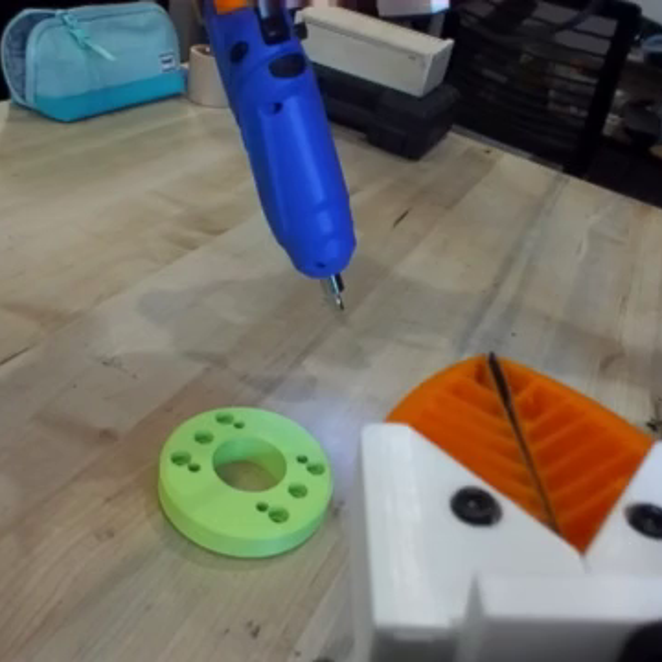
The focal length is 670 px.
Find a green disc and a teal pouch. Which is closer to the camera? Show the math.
Green disc: at (243, 477), depth ~ 35.0 cm
Teal pouch: at (92, 54), depth ~ 67.4 cm
Comparison: 35.0 < 67.4
Closer: green disc
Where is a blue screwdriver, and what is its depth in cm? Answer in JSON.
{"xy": [282, 136], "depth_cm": 30.9}
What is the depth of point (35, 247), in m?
0.475
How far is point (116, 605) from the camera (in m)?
0.283
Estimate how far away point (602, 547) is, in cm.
10.3
